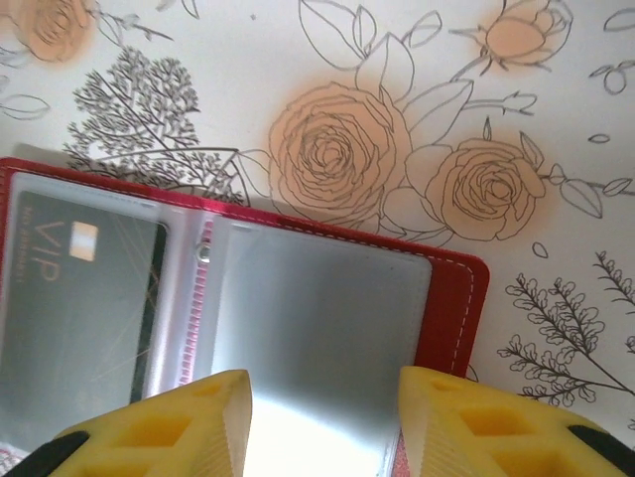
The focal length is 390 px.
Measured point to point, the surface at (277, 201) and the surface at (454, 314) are 5.8 cm apart.
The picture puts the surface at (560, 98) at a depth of 9.4 cm.
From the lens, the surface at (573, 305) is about 9.6 cm away.
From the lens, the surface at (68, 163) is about 13.0 cm away.
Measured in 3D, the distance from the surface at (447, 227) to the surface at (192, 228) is 7.3 cm.
